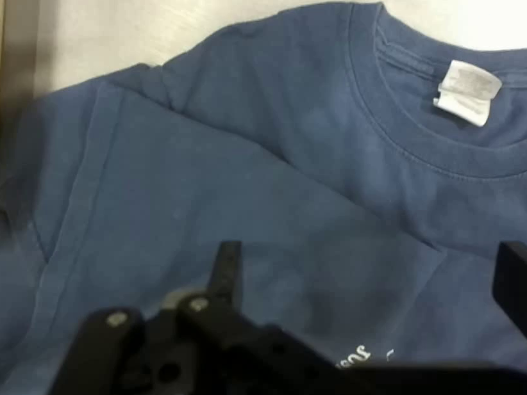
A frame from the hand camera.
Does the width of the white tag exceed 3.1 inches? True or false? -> False.
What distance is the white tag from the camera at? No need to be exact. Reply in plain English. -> The camera sees the white tag at a depth of 11 inches.
